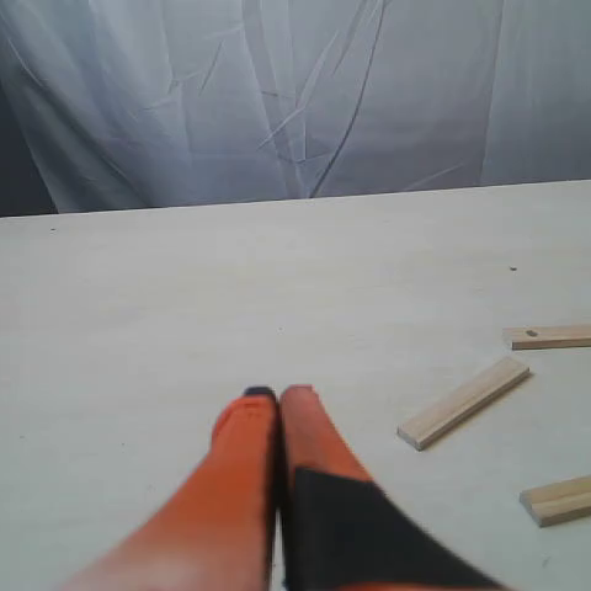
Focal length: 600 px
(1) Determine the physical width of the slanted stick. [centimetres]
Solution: 1.9 centimeters.
